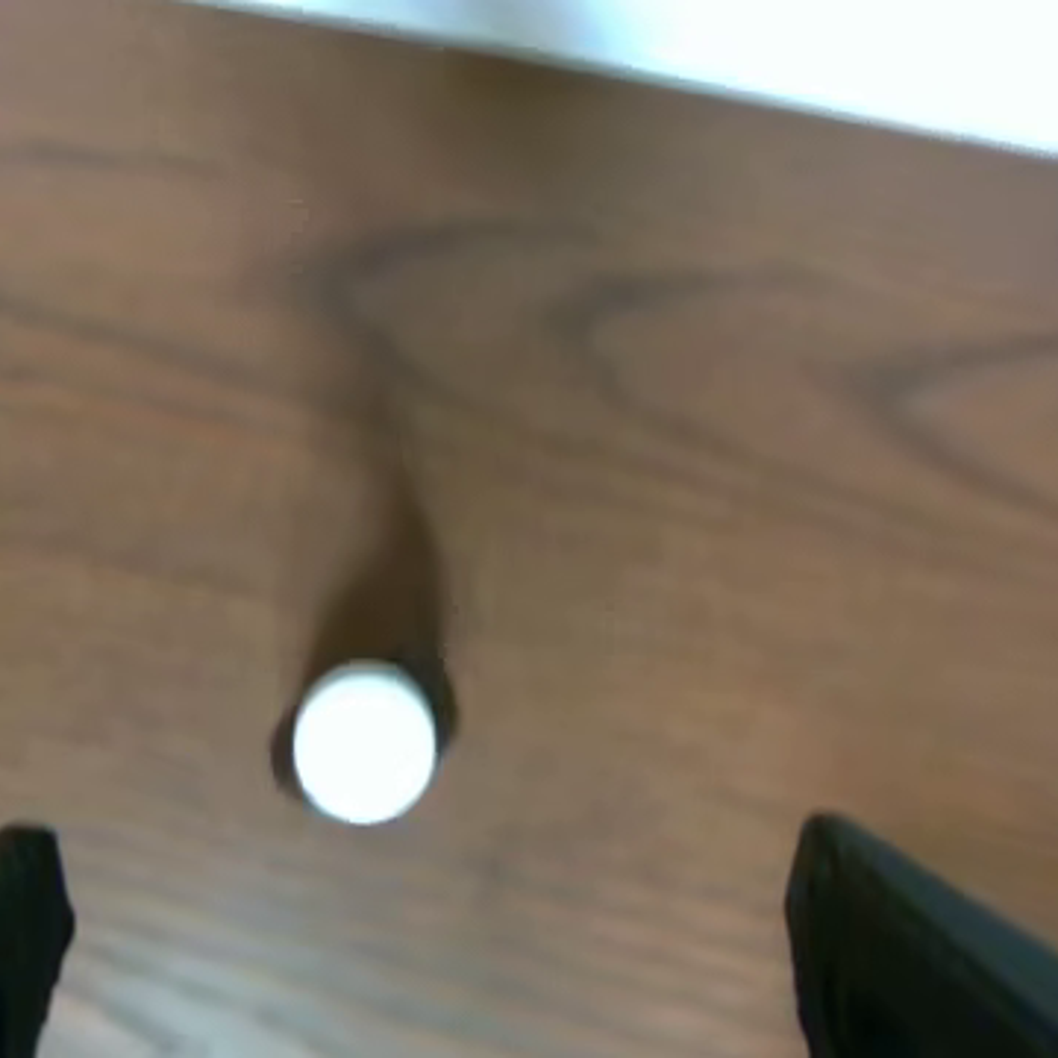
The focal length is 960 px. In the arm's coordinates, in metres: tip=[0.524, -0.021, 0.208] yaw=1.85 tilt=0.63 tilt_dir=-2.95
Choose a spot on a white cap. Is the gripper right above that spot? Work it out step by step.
White cap: at (368, 721)
Going straight down, the gripper lands at: (367, 781)
Error right in the image: about 0.000 m
Error up in the image: about 0.012 m
Image right, in the arm's axes = (cos(yaw), sin(yaw)) = (cos(1.85), sin(1.85)) = (-0.276, 0.961)
Image up, in the arm's axes = (-sin(yaw), cos(yaw)) = (-0.961, -0.276)
Move = error right * image right + error up * image up = 0.000 * (-0.276, 0.961) + 0.012 * (-0.961, -0.276) = (-0.012, -0.003) m
Target = tip + move = (0.524, -0.021) + (-0.012, -0.003) = (0.512, -0.024) m
Length of the move = sqrt((-0.012)^2 + (-0.003)^2) = 0.012 m
Lined up (within 0.02 m)? 0.012 < 0.02, so yes
